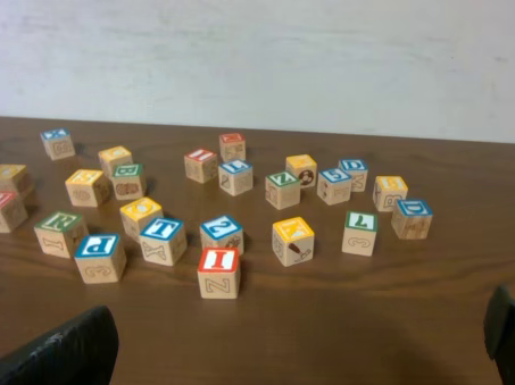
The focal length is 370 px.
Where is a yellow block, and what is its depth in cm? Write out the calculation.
Pixel: (293, 228)
Opposite edges: (278, 233), (307, 225)
Apparent span = sqrt((307 - 278)**2 + (233 - 225)**2) = 30 px
Real span ~ 2.7 cm
Depth = focal length * real span / apparent span = 370 * 2.7 / 30 = 33.3 cm
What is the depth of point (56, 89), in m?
0.580
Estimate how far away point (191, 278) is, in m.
0.322
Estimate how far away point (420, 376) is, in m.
0.253
